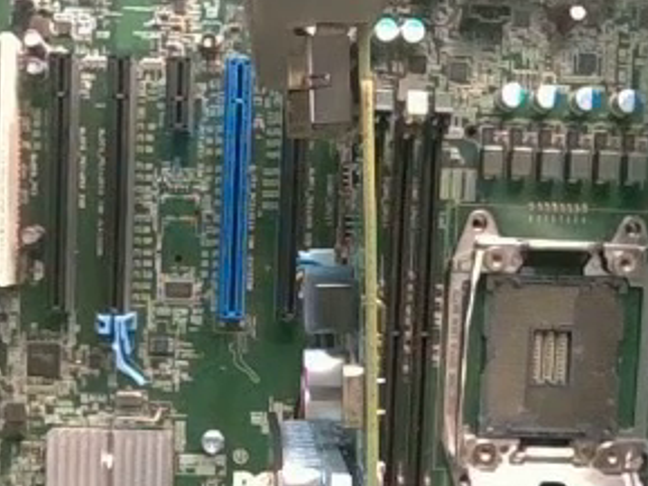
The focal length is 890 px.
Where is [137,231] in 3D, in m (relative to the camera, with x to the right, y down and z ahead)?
(-0.066, -0.004, 0.313)

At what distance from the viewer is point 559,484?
31.4cm

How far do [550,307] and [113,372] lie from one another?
0.16 m

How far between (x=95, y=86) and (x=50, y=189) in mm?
40

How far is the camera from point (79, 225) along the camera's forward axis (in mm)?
311

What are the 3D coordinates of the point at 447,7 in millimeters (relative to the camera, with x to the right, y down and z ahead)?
(43, -83, 320)

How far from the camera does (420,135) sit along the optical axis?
0.32 metres

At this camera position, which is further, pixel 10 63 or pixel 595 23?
pixel 595 23

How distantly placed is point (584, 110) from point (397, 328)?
101 millimetres

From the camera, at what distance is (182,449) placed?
12.38 inches

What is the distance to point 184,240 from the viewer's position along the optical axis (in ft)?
1.03

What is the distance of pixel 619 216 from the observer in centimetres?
32.6

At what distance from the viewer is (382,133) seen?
31.7 centimetres

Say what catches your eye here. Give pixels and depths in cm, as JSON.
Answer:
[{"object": "green motherboard", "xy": [113, 263], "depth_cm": 31.0}, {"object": "empty processor socket", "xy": [545, 357], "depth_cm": 32.3}]

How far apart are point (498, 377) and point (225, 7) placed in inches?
6.47

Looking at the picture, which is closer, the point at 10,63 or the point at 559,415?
the point at 10,63

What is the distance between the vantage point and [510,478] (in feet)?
1.02
